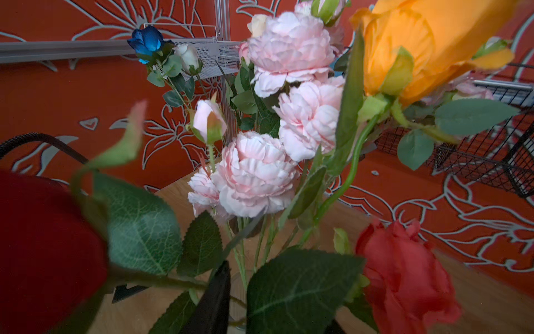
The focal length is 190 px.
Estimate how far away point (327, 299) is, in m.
0.052
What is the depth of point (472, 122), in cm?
18.0
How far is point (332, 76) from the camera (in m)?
0.162
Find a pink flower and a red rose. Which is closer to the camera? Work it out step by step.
Pink flower: pixel (256, 172), depth ≈ 13.7 cm
Red rose: pixel (408, 291), depth ≈ 11.6 cm
Depths: 11.6 < 13.7
Closer: red rose
